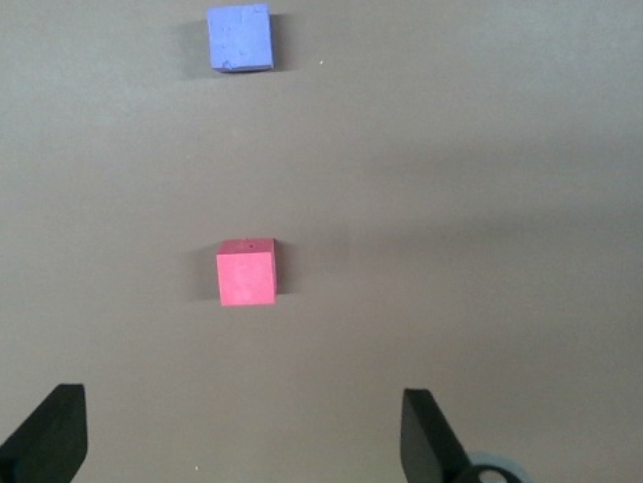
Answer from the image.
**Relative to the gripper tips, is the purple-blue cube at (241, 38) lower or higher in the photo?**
higher

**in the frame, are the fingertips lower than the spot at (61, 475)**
no

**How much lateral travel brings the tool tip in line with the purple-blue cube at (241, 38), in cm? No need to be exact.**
left by 3 cm

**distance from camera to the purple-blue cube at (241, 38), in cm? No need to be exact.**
53 cm

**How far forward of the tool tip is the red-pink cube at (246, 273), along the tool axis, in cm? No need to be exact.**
42 cm

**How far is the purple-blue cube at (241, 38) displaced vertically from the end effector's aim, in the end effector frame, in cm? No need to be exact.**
up by 21 cm

